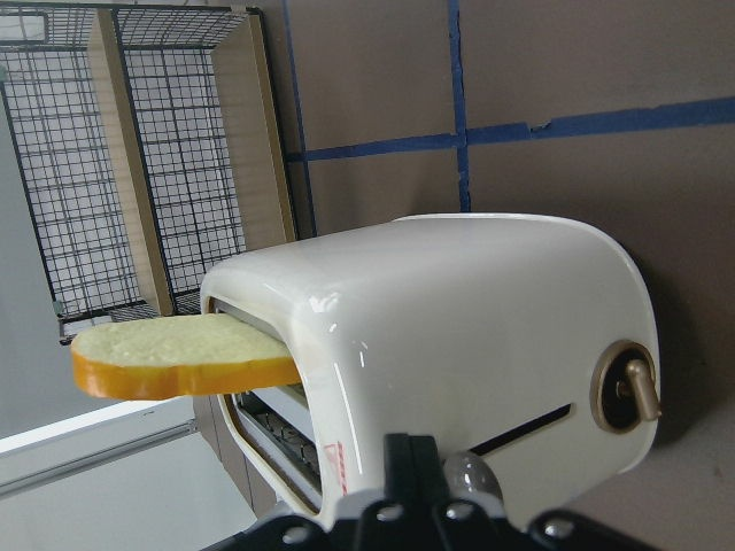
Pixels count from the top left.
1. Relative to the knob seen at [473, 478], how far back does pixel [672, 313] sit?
About 7.7 cm
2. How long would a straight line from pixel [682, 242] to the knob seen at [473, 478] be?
About 14.6 cm
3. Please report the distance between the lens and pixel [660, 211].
About 24.0 cm
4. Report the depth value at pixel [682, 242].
About 23.4 cm
